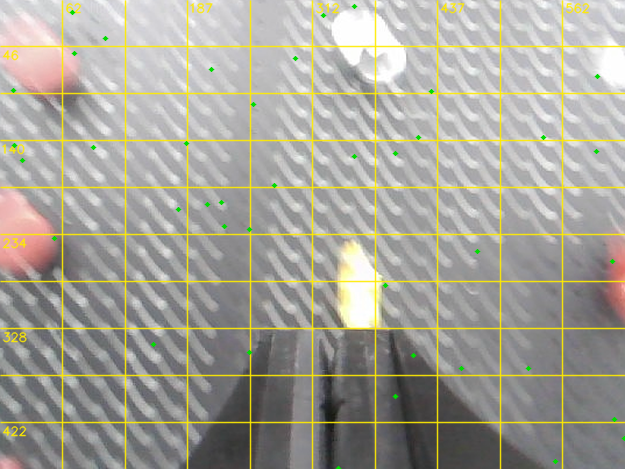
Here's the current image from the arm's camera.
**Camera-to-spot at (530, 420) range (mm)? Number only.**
346

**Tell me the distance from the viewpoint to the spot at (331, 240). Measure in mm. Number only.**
366

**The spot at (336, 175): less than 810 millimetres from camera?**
Yes.

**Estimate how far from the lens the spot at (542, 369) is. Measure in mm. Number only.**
350

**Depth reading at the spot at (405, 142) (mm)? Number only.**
375

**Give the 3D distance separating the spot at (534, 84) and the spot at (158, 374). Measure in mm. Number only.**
303

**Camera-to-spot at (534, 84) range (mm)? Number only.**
379

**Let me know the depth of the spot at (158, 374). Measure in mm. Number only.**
356

